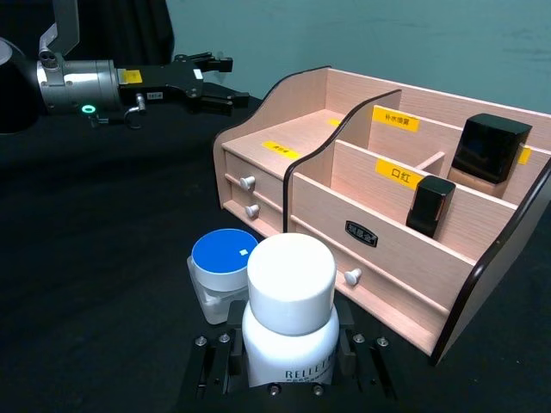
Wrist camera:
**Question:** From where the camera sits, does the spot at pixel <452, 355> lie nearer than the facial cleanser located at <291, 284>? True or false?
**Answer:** false

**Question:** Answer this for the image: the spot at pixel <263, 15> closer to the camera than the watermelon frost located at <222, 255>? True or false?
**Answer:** false

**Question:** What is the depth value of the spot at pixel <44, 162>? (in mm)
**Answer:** 525 mm

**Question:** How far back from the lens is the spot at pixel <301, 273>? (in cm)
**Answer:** 12.7 cm

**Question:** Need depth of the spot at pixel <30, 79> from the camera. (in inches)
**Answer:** 13.4 in

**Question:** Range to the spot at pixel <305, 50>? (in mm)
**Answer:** 632 mm

